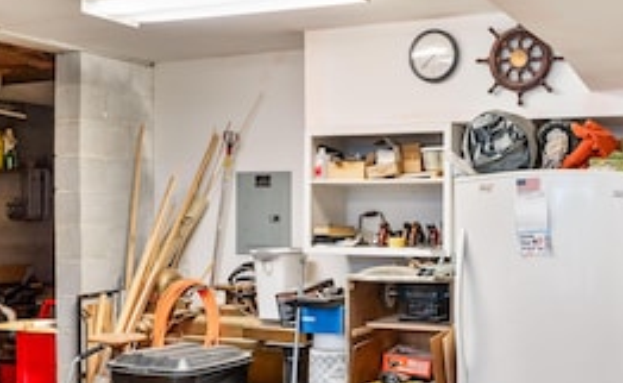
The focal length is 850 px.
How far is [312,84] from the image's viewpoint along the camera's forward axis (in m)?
4.82

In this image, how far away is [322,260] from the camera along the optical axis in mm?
4968

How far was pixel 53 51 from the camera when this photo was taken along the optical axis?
5618 mm

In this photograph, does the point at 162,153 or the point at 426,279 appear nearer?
the point at 426,279

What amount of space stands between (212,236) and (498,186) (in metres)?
2.55

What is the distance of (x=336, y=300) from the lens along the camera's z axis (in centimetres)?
421

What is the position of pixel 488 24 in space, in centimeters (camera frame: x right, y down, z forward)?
(90, -83, 431)

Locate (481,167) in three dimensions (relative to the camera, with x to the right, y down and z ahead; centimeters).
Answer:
(78, -11, 386)

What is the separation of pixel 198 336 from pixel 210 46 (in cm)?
174

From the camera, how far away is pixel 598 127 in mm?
3826

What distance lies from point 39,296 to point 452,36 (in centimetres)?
439

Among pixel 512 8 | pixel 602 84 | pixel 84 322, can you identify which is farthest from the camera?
pixel 84 322

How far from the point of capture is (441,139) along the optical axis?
464cm

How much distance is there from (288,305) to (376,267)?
51cm

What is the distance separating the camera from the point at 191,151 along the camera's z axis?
588 centimetres

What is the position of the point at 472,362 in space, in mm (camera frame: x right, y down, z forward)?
(702, 750, 3644)

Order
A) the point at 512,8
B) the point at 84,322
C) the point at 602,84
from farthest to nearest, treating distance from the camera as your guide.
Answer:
the point at 84,322
the point at 602,84
the point at 512,8

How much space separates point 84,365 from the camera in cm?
541

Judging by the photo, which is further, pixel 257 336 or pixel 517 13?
pixel 257 336

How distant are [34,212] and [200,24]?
3.15 metres

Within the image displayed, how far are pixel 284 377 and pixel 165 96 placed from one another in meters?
2.22

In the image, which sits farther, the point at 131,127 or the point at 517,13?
the point at 131,127

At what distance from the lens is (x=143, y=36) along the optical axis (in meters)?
5.20
